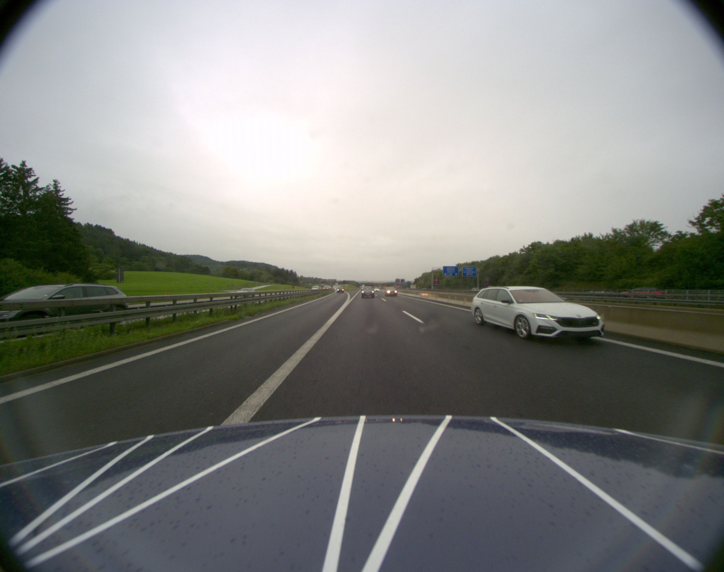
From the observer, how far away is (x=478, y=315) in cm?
964

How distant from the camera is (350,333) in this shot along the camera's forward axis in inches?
361

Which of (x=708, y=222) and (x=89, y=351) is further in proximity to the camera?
(x=708, y=222)

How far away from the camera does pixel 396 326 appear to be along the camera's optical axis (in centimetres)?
1056

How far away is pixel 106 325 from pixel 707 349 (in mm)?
14777

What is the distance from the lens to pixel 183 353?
6.89 meters

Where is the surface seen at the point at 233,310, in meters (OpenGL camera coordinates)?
(-8.45, -1.41, -16.57)

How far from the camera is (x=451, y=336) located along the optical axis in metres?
8.12

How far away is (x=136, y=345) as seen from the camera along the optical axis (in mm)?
7429

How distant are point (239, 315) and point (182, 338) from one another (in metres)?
5.28

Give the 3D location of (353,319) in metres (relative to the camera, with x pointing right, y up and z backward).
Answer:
(-0.49, -1.57, -12.88)

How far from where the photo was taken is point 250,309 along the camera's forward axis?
54.7 feet

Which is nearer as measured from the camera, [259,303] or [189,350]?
[189,350]

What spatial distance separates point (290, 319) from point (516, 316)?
10.4 metres

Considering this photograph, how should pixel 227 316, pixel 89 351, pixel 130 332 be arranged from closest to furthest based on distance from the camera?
1. pixel 89 351
2. pixel 130 332
3. pixel 227 316

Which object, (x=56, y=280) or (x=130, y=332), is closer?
(x=130, y=332)

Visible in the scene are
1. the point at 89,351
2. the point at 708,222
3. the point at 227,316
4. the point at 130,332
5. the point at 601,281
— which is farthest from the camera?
the point at 601,281

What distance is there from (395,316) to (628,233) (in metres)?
59.1

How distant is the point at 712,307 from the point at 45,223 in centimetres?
7369

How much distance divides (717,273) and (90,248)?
292 feet

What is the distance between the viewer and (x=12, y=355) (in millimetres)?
5979

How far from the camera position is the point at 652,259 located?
134ft

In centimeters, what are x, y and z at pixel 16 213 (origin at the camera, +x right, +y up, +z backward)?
(-4928, 1067, -3609)
